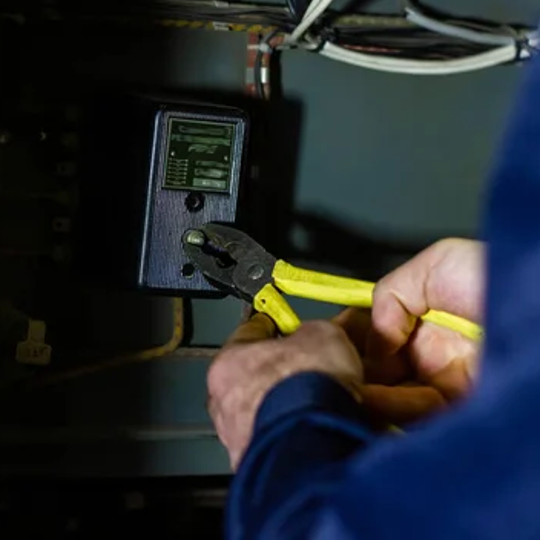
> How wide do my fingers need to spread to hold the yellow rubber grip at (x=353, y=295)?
Maybe 1.5 cm.
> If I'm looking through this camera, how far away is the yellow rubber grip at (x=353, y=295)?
The camera is 101.6 cm from the yellow rubber grip at (x=353, y=295).
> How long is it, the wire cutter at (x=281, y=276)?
I make the wire cutter at (x=281, y=276) about 19.0 cm.
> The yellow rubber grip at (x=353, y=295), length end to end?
That's around 13.0 cm.
